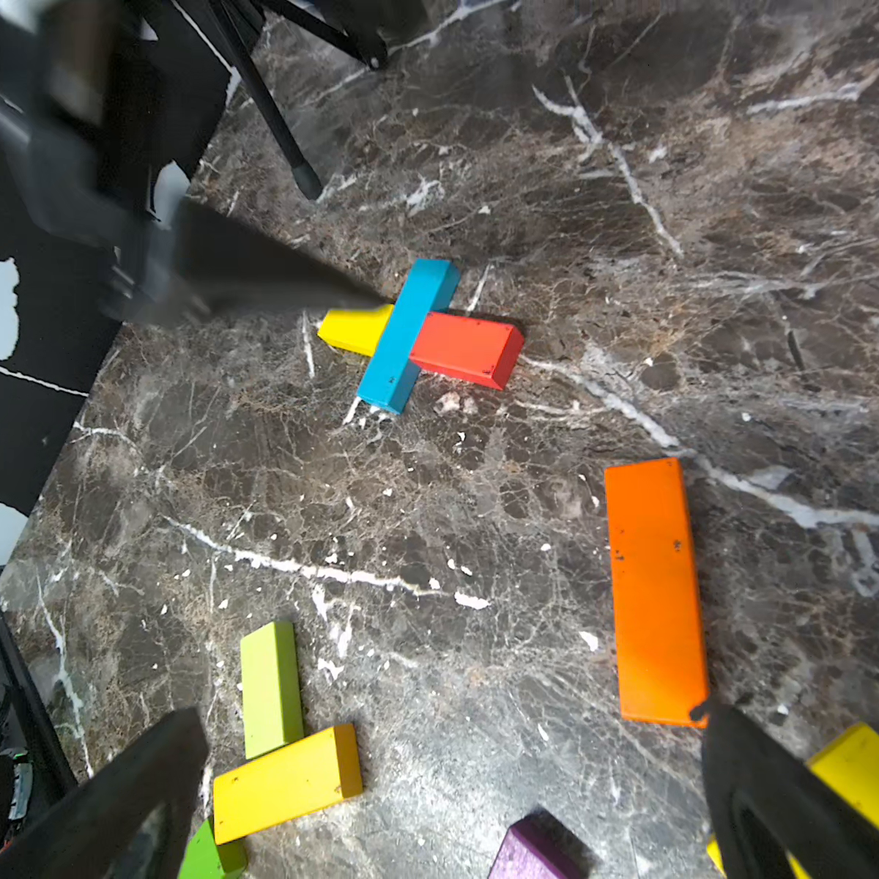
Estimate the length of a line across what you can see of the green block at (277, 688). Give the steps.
Physical size ≈ 3.3 cm
Edge pixels: (242, 691), (298, 687)
Size in pixels = √((298 - 242)² + (691 - 687)²) = 56 px
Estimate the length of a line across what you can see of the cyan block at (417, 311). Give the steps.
Physical size ≈ 9.1 cm
Edge pixels: (377, 406), (440, 260)
Size in pixels = √((440 - 377)² + (406 - 260)²) = 159 px
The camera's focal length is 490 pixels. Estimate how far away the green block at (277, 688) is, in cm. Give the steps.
Depth = focal length × physical size / size in pixels = 490 × 3.3 / 56 = 28.9 cm
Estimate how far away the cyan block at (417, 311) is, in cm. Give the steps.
Depth = focal length × physical size / size in pixels = 490 × 9.1 / 159 = 28.0 cm
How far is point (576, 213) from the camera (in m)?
0.272
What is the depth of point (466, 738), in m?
0.218
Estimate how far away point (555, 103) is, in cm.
30.5
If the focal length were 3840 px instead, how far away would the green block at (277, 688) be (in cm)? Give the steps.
Depth = focal length × physical size / size in pixels = 3840 × 3.3 / 56 = 226.3 cm
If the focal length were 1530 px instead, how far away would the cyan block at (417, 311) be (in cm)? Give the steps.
Depth = focal length × physical size / size in pixels = 1530 × 9.1 / 159 = 87.6 cm
